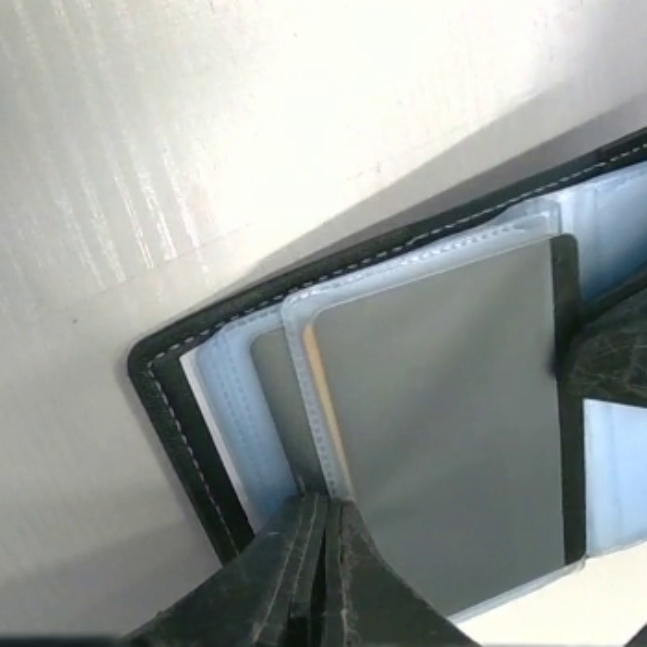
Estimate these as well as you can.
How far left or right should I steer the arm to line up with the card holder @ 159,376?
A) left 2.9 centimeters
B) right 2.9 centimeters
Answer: A
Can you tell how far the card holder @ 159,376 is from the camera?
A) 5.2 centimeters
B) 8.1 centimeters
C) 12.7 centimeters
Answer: C
